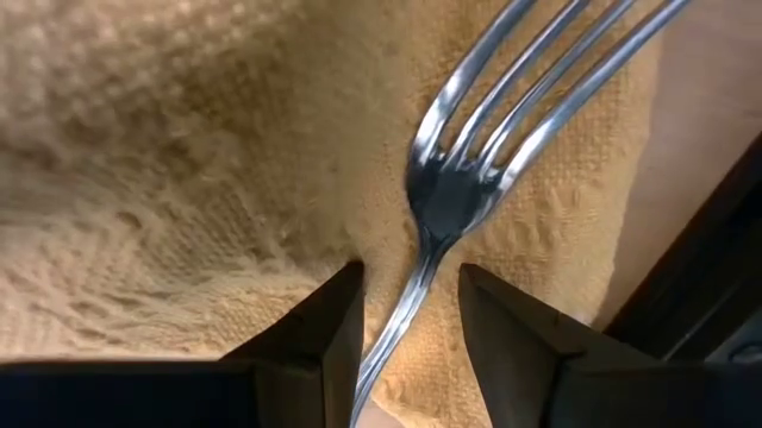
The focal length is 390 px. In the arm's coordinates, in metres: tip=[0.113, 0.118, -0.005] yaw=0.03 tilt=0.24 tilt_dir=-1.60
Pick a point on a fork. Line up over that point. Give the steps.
Fork: at (448, 202)
Going straight down, the gripper lands at: (417, 277)
Error right in the picture ≈ 0.006 m
Error up in the picture ≈ 0.028 m
Picture right, in the arm's axes = (cos(yaw), sin(yaw)) = (cos(0.03), sin(0.03)) = (1.000, 0.030)
Picture up, in the arm's axes = (-sin(yaw), cos(yaw)) = (-0.030, 1.000)
Move = error right × picture right + error up × picture up = 0.006 × (1.000, 0.030) + 0.028 × (-0.030, 1.000) = (0.005, 0.028) m
Goal = tip + move = (0.113, 0.118) + (0.005, 0.028) = (0.118, 0.146) m
Distance to move = √(0.005² + 0.028²) = 0.028 m
Already lined up (within 0.02 m)? 0.028 ≥ 0.02, so no
